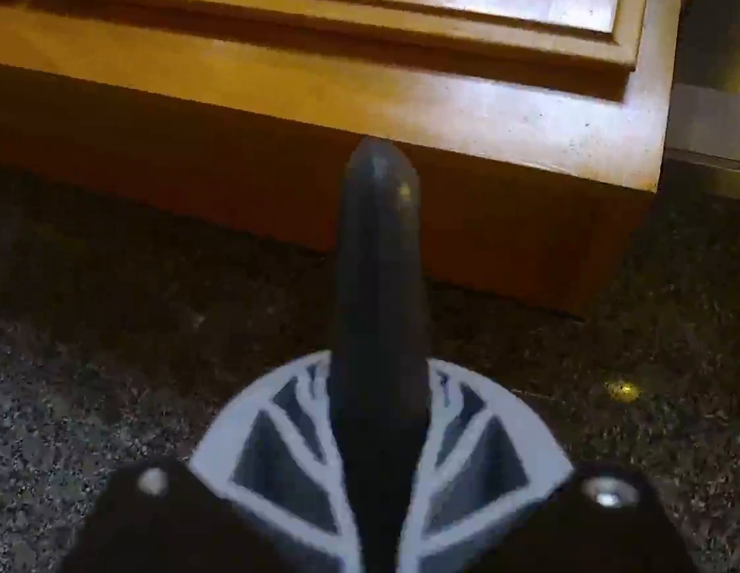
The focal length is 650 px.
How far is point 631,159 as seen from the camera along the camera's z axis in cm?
31.3

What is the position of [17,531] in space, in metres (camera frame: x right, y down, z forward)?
(-0.340, 0.244, 0.613)

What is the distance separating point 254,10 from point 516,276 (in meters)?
0.29

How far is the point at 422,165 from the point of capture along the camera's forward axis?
1.165 feet

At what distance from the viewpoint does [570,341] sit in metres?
0.57

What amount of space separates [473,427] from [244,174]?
406mm

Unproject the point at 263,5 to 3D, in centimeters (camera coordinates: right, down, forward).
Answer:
(-6.4, -16.3, 35.7)

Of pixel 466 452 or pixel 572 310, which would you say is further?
pixel 572 310

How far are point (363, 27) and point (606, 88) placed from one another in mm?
139

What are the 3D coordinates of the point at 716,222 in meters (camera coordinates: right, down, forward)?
(0.320, -0.053, 0.568)

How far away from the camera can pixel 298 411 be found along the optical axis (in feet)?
0.35

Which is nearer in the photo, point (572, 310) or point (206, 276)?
point (572, 310)

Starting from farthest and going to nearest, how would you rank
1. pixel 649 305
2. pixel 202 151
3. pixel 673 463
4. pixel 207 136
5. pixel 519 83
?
pixel 649 305
pixel 673 463
pixel 202 151
pixel 207 136
pixel 519 83

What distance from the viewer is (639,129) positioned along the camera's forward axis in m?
0.32

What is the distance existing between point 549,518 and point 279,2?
346 mm

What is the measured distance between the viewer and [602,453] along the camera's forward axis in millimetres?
539

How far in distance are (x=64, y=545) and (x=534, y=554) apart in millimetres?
648

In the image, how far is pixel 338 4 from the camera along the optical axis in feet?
1.14

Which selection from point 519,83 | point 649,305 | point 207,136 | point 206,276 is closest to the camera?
point 519,83

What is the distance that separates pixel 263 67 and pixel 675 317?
1.360 ft

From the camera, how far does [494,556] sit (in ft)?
0.24

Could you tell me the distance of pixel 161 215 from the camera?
678mm

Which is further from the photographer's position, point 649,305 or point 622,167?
point 649,305
